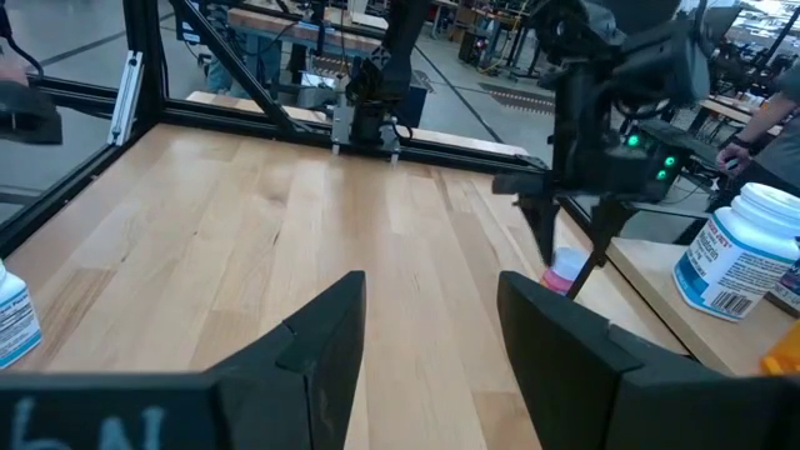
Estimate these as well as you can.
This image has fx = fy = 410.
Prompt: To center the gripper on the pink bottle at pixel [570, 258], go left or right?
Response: right

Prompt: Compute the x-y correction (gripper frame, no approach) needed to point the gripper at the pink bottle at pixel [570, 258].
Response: 17.5 cm right, 13.2 cm down

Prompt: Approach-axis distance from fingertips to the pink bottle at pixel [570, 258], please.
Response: 29.9 cm

